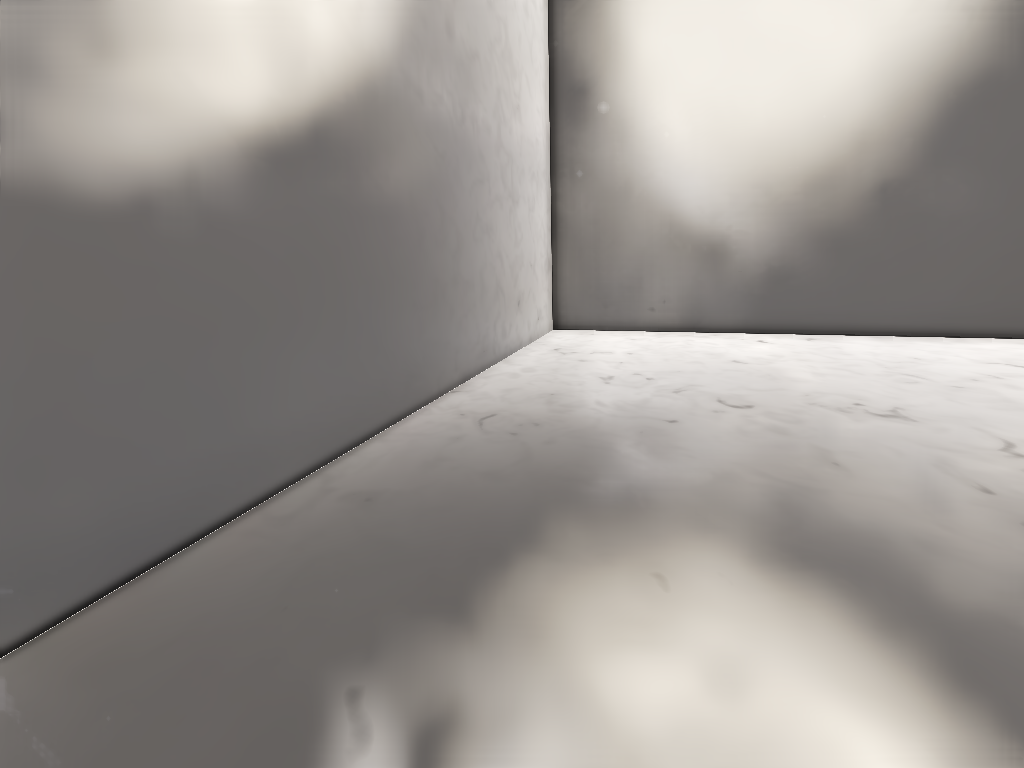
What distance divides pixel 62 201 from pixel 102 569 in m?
0.132

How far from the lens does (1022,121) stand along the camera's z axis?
389 mm

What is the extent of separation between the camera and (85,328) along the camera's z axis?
13.2 cm

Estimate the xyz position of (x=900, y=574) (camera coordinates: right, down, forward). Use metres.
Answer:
(0.138, 0.068, 0.133)

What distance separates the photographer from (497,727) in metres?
0.095

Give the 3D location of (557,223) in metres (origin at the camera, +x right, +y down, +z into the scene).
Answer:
(0.073, -0.257, 0.596)

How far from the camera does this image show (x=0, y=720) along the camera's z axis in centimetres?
10.2

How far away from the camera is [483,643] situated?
0.380ft

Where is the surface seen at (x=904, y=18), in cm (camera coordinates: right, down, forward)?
(41.9, -39.0, 39.8)

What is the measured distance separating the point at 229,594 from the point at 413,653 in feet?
0.259

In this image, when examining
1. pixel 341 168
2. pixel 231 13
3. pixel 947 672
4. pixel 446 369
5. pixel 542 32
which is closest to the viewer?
pixel 947 672

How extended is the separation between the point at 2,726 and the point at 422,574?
113mm

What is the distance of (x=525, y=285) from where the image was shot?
0.519 m

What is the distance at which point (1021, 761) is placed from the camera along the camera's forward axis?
84 mm

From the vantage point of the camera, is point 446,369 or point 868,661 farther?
point 446,369

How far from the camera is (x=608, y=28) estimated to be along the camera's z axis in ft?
1.633

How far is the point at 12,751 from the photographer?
0.311 feet

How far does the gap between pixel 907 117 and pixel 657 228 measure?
273 millimetres

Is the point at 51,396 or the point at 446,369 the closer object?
the point at 51,396

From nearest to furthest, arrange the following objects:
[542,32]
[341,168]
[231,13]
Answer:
1. [231,13]
2. [341,168]
3. [542,32]

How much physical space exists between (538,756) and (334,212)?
0.259m

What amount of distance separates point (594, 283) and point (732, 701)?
566 mm

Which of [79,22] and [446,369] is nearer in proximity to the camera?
[79,22]
